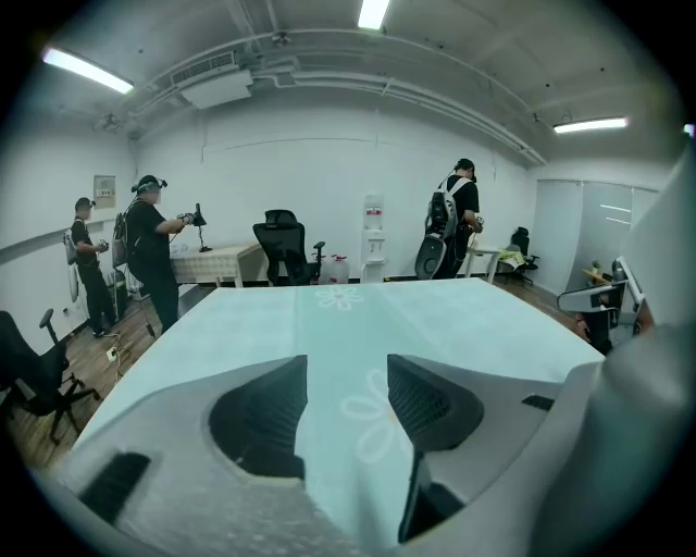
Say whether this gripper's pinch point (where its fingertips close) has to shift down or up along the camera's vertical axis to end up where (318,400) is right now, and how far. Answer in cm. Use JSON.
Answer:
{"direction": "down", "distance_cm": 13.4}

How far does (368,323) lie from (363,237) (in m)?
1.974

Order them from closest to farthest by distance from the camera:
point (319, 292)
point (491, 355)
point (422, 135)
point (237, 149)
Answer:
point (491, 355)
point (319, 292)
point (237, 149)
point (422, 135)

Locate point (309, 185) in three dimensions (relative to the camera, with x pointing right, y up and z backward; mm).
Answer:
(-513, 1234, -2051)

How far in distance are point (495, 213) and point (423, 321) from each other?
3645mm

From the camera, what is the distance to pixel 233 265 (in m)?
1.281

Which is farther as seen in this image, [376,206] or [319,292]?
[376,206]

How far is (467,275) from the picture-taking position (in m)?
1.775

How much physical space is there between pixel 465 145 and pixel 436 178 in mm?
963

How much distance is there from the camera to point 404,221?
2.362 metres

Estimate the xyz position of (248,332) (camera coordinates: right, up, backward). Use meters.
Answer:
(-0.235, -0.133, -0.349)

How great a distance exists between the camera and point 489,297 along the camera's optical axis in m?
0.513

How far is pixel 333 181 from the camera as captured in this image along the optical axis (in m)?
2.067

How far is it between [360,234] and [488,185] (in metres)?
2.646

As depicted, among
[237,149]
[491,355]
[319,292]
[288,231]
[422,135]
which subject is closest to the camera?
[491,355]

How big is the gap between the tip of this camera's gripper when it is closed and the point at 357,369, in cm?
19.6

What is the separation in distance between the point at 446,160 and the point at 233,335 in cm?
323.2

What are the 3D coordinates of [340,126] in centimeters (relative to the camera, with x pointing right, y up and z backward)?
(-8.7, 206.0, -181.6)

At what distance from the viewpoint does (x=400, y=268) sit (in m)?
2.618

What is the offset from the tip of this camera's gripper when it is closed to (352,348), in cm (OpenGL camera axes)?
(0.3, -9.3, -20.8)

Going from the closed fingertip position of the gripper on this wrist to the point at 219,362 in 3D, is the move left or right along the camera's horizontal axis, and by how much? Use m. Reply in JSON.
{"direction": "left", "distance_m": 0.260}

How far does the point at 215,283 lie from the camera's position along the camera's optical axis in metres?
2.260

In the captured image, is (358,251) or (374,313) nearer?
(374,313)

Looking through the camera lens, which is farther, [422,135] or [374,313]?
[422,135]

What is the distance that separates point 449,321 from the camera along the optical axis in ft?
1.285

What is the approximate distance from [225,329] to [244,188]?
2.382 metres

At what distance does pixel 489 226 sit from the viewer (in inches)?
100.62
